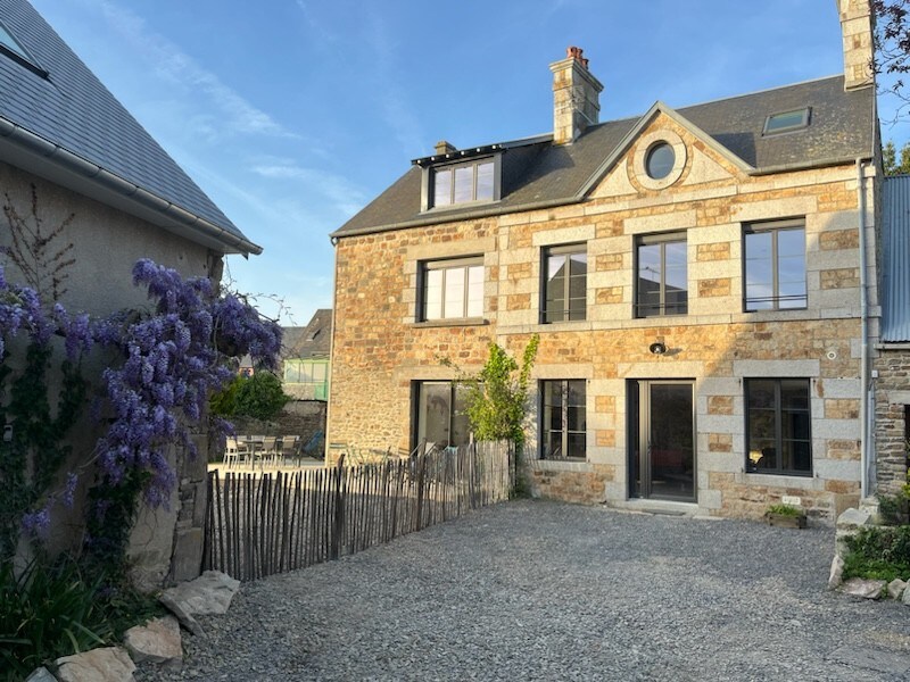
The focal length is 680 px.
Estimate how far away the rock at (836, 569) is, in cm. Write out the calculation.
Edge pixels: (838, 554), (833, 589)
Real size ≈ 35.3 cm
Size in pixels = √((838 - 833)² + (589 - 554)²) = 35 px
Depth = focal length × real size / size in pixels = 680 × 35.3 / 35 = 685.8 cm
